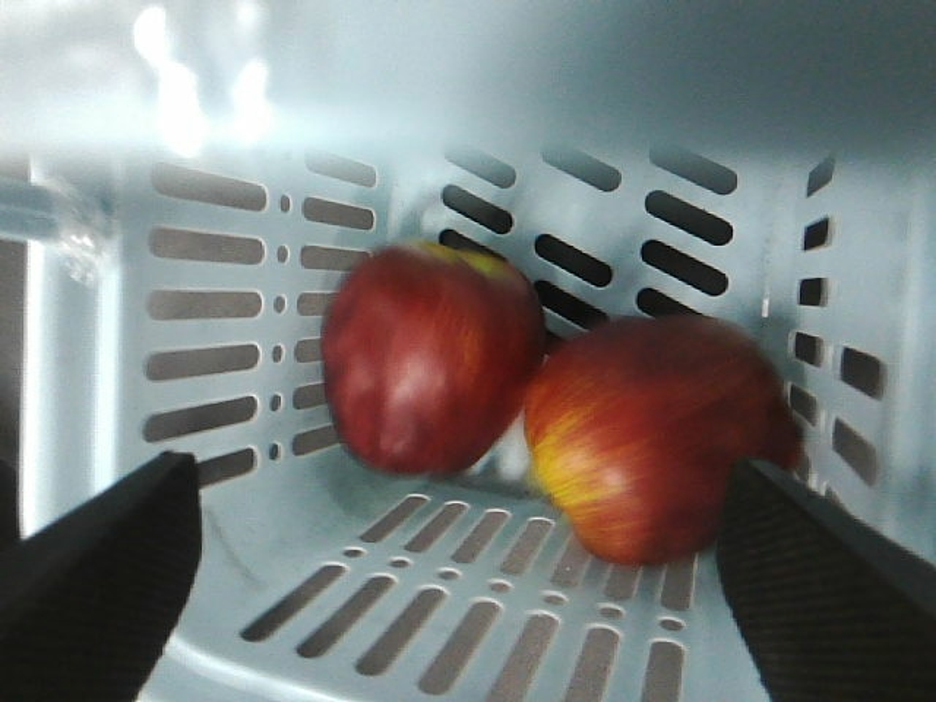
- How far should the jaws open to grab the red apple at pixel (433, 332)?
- About 7.2 cm.
